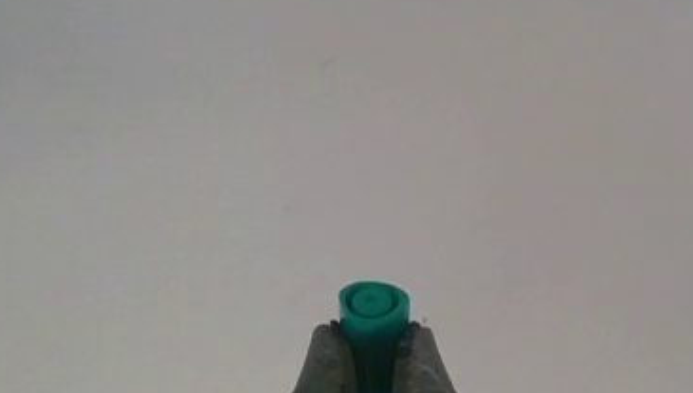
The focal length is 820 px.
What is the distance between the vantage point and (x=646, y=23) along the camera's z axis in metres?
0.336

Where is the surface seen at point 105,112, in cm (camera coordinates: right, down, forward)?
(-7.1, -2.4, 24.8)

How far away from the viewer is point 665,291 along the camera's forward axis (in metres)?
0.345

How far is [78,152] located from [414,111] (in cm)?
11.4

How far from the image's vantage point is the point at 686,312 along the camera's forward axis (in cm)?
35.0

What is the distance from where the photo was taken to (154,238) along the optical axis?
0.834ft

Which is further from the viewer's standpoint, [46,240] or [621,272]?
[621,272]

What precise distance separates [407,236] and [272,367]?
0.218 feet

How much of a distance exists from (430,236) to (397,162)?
3.0 centimetres

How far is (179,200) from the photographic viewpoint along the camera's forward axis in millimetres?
257

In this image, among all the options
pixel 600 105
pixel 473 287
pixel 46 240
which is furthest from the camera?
pixel 600 105

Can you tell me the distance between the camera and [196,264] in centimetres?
26.0

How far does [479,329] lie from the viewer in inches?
11.98

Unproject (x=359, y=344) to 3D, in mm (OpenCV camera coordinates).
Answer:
(2, 24, 132)

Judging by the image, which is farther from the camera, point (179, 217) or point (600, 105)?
point (600, 105)

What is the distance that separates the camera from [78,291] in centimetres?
24.5

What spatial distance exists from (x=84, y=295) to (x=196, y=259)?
35 millimetres

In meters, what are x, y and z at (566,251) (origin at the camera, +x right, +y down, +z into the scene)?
(0.088, 0.022, 0.321)

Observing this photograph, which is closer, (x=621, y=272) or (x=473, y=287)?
(x=473, y=287)

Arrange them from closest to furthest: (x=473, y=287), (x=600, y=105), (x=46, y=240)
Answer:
(x=46, y=240)
(x=473, y=287)
(x=600, y=105)

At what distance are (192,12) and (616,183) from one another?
0.181 m

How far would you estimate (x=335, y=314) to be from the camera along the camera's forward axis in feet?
0.917

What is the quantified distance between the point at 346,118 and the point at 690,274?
17.7 cm
